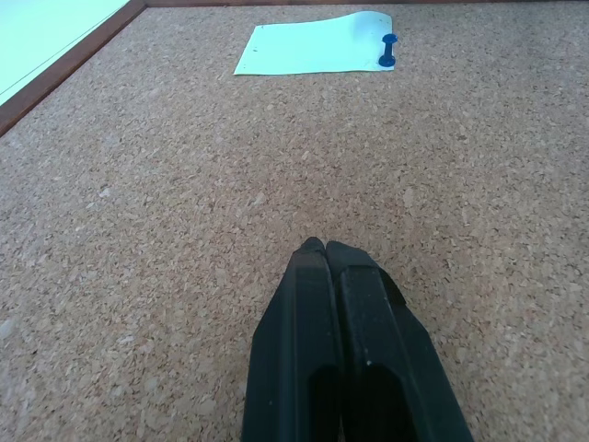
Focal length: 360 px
Would point column 332, row 128 be more than 8 centimetres from the camera in this shot?
=> yes
Would point column 156, row 95 be more than 11 centimetres from the camera in this shot?
=> yes
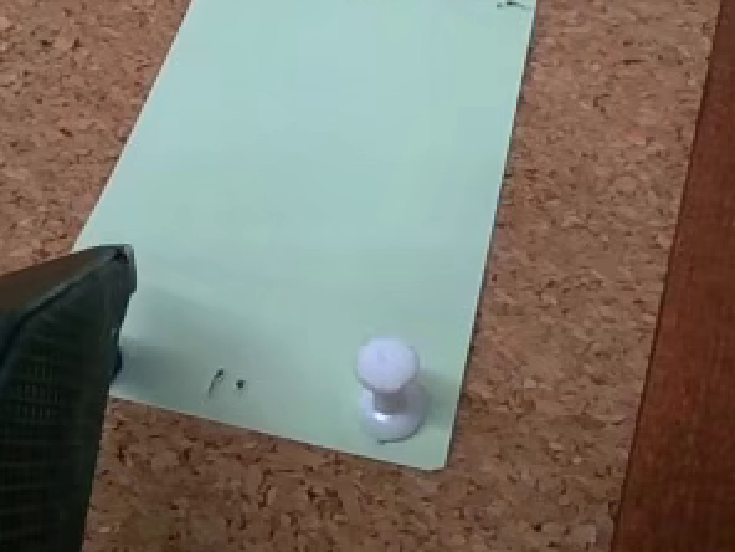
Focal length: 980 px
Would point column 110, row 299 be more than 5.1 centimetres from the camera in this shot?
=> yes
Would point column 326, row 85 be more than 6 centimetres from the camera in this shot?
=> yes
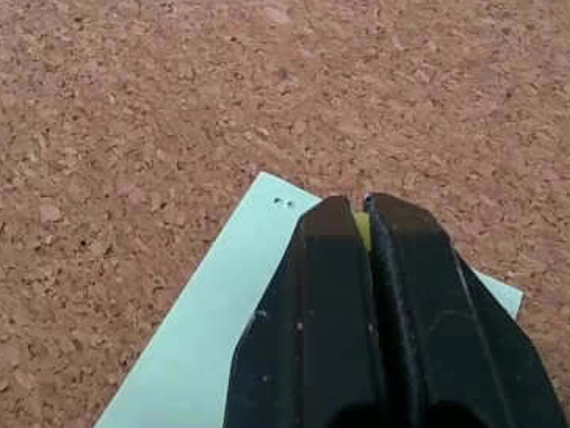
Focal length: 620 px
Would point column 467, row 303 be more than 4 centimetres from the camera in this shot?
=> yes
Would point column 144, row 287 be more than 20 centimetres from the camera in this shot?
=> no
